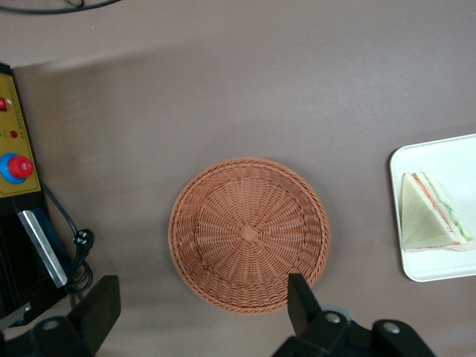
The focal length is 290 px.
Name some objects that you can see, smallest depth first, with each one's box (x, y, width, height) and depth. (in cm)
- triangular sandwich: [400, 173, 72, 76], 48.9 cm
- yellow black control box: [0, 73, 41, 126], 52.9 cm
- white rectangular tray: [390, 134, 86, 148], 53.2 cm
- brown wicker basket: [169, 158, 161, 157], 57.0 cm

